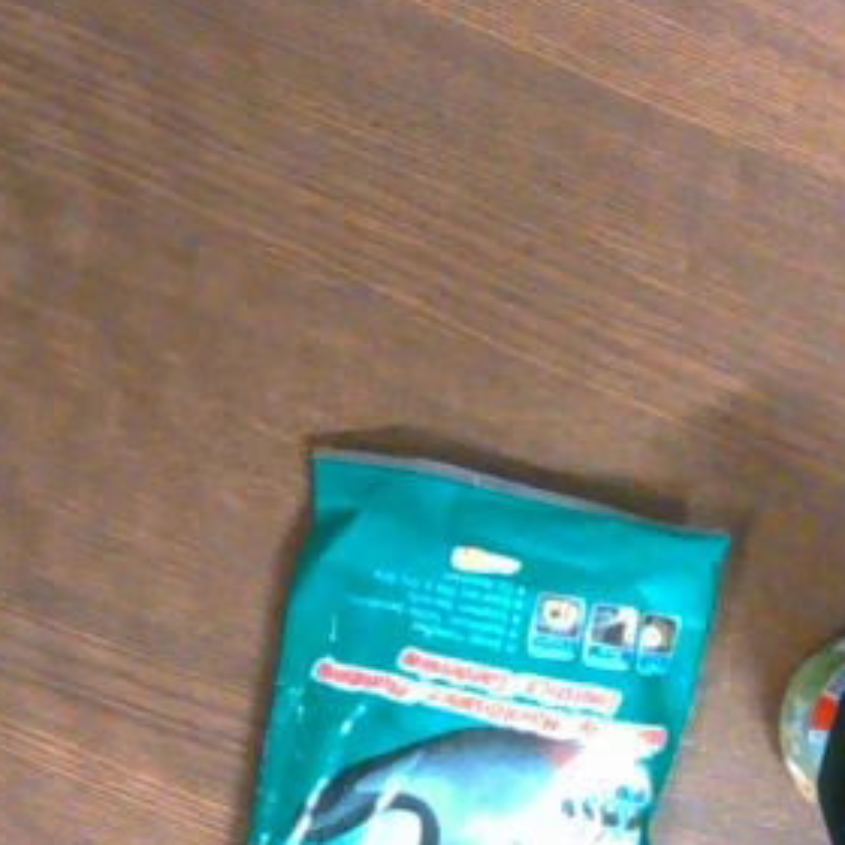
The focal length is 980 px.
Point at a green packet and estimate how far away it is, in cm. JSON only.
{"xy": [502, 605], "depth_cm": 31.2}
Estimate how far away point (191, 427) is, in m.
0.337
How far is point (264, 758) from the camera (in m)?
0.320
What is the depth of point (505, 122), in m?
0.352
